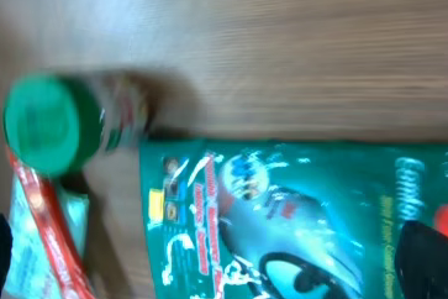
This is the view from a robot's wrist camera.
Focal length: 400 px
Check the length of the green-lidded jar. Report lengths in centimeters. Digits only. 9.7
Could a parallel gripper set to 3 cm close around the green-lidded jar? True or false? False.
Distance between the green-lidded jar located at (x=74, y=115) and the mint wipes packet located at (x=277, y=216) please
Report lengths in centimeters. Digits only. 14.8
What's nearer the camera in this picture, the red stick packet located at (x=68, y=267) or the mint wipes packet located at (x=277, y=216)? mint wipes packet
